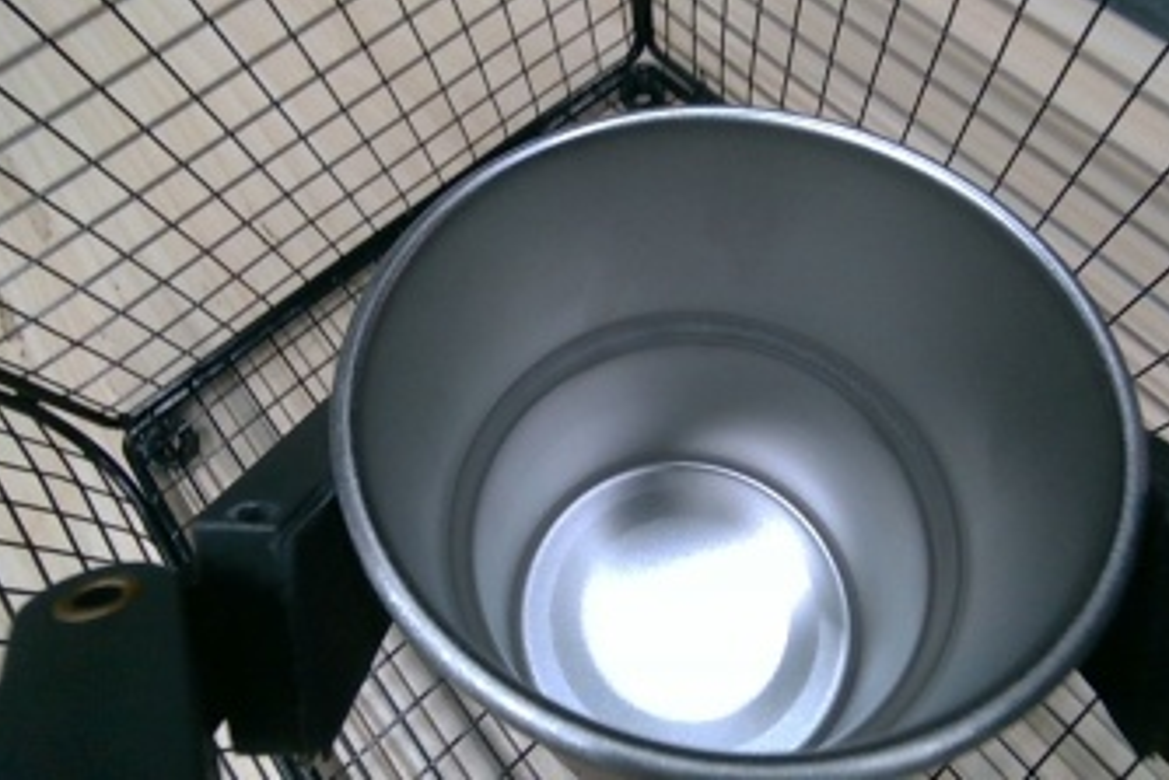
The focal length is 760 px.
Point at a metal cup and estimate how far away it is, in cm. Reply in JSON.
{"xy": [740, 456], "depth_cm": 11.6}
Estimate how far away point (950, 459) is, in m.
0.09
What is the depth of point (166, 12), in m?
0.29
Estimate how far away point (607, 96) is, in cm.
25.4
